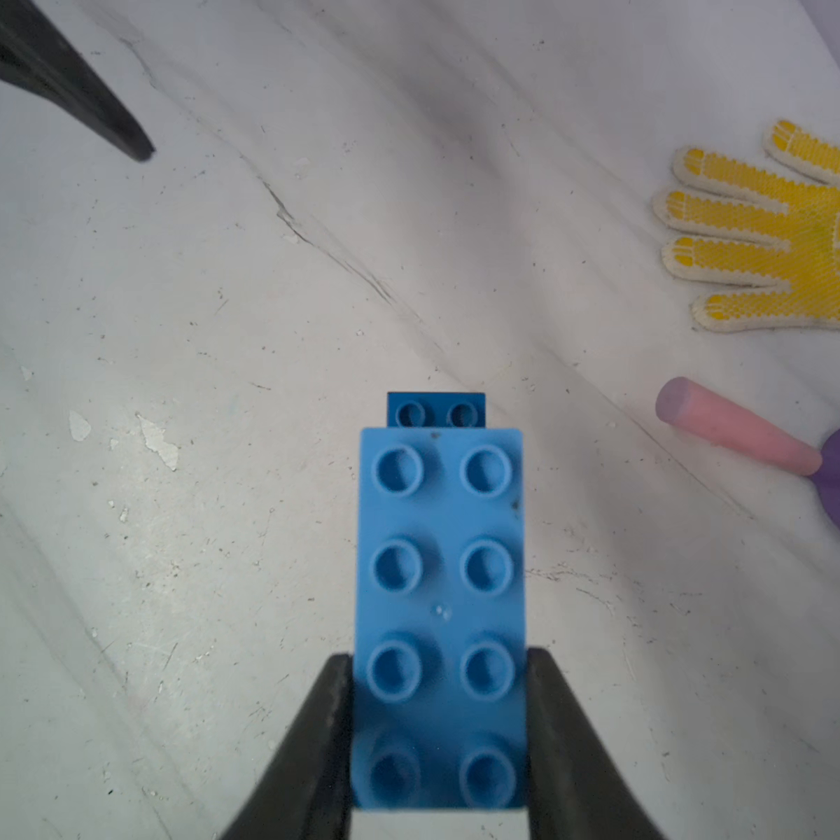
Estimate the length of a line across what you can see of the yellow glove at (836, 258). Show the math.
Actual size ≈ 12.9 cm
Endpoints: (835, 147), (837, 328)
Size in pixels = √((837 − 835)² + (328 − 147)²) = 181 px
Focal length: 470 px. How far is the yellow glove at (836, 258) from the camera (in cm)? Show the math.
Distance from the camera = focal length × actual size ÷ size in pixels = 470 × 12.9 ÷ 181 = 33.5 cm
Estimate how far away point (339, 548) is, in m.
0.267
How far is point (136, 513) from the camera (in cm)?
26.5
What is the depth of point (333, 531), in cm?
26.9
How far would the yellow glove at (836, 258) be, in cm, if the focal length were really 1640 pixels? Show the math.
Distance from the camera = focal length × actual size ÷ size in pixels = 1640 × 12.9 ÷ 181 = 116.9 cm
